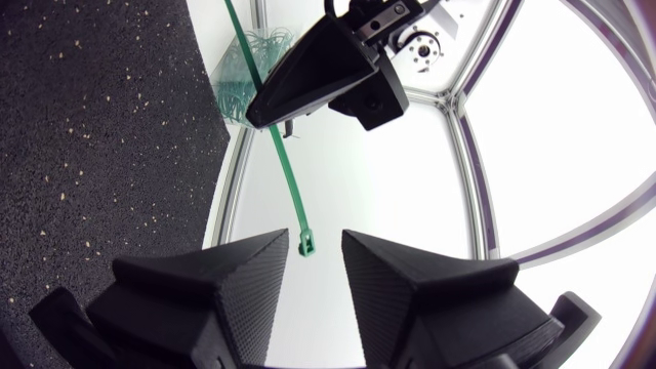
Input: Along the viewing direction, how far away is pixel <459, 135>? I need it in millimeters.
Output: 752
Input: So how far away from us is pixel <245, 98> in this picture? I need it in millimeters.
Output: 450
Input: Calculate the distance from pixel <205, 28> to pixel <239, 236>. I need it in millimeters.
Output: 504
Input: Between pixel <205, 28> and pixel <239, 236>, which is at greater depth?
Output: pixel <239, 236>
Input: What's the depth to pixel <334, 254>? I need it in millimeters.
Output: 575
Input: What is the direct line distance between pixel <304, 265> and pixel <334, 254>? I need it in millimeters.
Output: 82
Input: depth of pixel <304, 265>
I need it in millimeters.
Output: 557
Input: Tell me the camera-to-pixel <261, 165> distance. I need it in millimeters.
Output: 683
